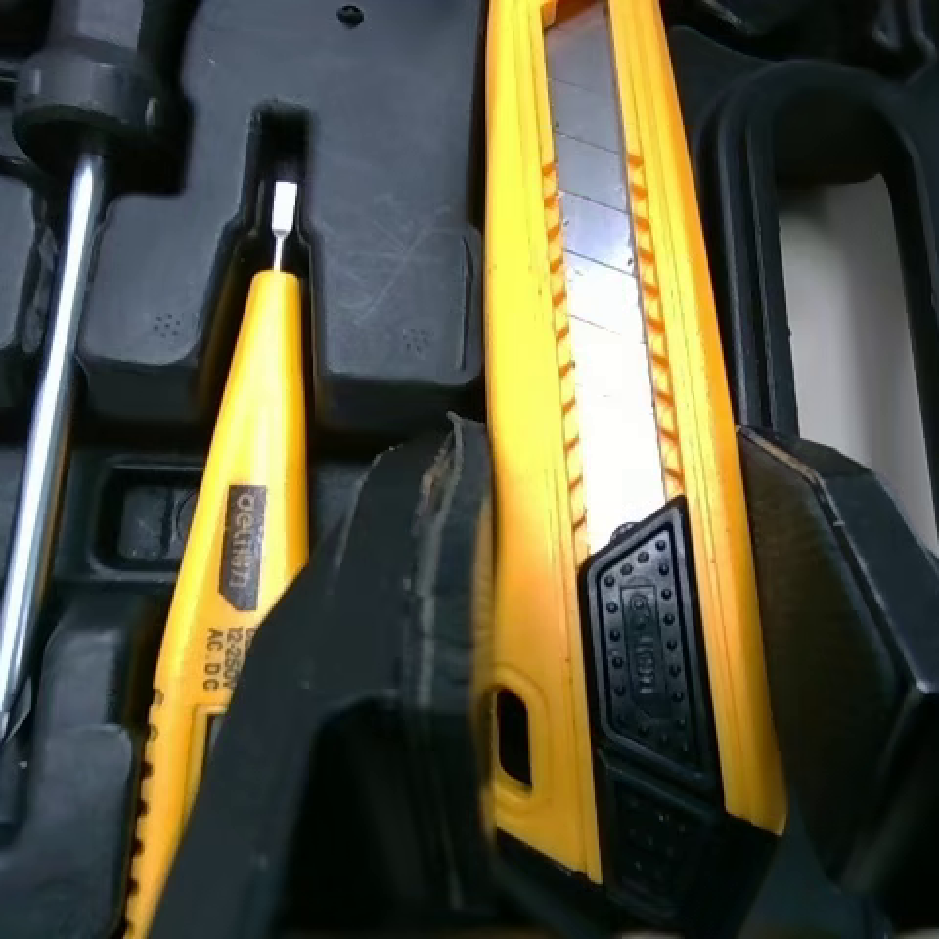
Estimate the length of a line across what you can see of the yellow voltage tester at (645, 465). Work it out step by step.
Real size: about 2.7 cm
Edge pixels: (495, 469), (737, 464)
Apparent size = sqrt((737 - 495)^2 + (469 - 464)^2) = 242 px
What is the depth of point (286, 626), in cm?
6.2
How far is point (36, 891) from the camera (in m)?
0.078
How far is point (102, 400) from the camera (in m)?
0.096
